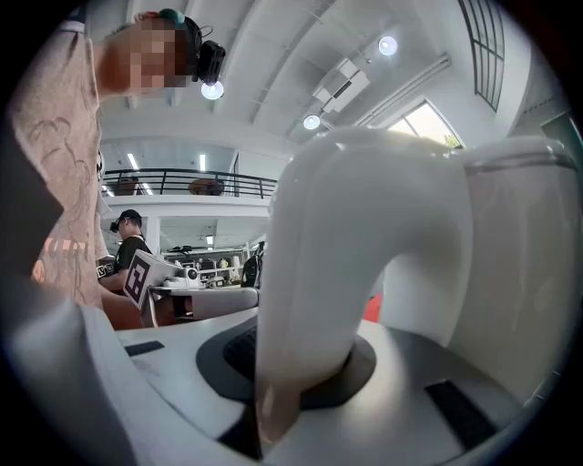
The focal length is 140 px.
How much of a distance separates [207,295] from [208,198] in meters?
3.018

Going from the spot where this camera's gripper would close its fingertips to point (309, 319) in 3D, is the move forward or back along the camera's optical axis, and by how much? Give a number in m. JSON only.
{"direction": "back", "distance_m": 0.060}

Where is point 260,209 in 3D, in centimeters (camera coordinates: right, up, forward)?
(-74.3, 51.9, 309.7)

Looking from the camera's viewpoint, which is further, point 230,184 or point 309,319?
point 230,184

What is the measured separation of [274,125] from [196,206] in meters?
3.341

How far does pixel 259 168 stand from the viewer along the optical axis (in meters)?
3.631

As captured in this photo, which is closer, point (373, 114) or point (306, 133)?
point (373, 114)

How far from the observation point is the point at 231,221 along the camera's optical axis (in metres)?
3.083

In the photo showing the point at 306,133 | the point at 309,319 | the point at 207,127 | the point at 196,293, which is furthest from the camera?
the point at 306,133

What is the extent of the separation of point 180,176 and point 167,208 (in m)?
1.009

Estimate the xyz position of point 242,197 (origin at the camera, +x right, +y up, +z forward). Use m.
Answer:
(-1.104, 0.767, 2.920)

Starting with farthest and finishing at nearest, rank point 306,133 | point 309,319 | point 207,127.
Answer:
point 306,133 → point 207,127 → point 309,319

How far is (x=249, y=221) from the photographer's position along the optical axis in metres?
3.315

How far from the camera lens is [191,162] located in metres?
3.548

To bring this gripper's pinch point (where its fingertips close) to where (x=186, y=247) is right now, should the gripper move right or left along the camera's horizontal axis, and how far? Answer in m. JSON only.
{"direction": "left", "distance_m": 1.885}

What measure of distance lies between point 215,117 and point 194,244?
3.759m

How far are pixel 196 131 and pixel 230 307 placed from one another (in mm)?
4611

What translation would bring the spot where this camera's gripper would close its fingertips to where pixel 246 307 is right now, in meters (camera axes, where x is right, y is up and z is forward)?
(-0.036, -0.017, 0.009)

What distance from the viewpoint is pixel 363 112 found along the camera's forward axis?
274.8 cm

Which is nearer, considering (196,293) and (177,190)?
(196,293)

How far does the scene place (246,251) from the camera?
2926 millimetres

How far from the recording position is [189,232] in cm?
332.2

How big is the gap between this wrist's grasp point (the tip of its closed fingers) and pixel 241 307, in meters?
0.044

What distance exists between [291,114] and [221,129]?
2054 millimetres

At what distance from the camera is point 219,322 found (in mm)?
68

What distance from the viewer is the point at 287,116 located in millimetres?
3369

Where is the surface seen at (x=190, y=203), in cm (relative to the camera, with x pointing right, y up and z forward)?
(-200.7, 57.2, 233.5)
